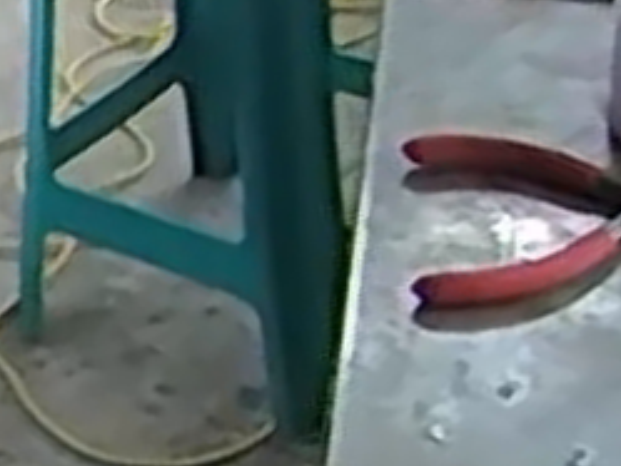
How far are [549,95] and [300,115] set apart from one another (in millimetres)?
1032

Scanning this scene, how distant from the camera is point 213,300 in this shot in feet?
6.564

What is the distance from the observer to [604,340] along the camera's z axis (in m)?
0.713

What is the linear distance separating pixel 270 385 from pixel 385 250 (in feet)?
3.918

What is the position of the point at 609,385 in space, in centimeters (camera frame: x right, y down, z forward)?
(10.2, 5.2, 69.2)

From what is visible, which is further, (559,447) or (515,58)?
(515,58)

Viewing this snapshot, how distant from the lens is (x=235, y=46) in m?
1.918

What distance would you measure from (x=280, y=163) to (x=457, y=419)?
126.5 cm

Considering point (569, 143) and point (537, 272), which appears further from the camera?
point (569, 143)

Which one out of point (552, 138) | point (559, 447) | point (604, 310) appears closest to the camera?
point (559, 447)

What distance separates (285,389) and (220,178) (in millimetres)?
370

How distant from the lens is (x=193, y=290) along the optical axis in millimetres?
2003

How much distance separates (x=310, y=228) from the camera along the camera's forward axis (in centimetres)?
191.6

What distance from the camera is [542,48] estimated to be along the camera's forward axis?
2.891ft

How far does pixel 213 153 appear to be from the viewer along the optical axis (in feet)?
7.319

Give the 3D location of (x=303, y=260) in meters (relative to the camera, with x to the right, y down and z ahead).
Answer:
(-0.007, 0.027, 1.924)

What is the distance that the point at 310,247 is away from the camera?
6.308ft

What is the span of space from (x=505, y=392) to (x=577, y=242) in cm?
9.5

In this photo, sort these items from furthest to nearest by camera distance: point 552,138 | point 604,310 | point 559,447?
point 552,138
point 604,310
point 559,447

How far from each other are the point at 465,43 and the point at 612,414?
10.57 inches

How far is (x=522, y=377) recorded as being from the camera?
69.2cm

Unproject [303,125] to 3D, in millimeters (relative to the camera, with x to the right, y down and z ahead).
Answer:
(-7, -102, 1892)

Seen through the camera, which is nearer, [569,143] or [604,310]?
[604,310]
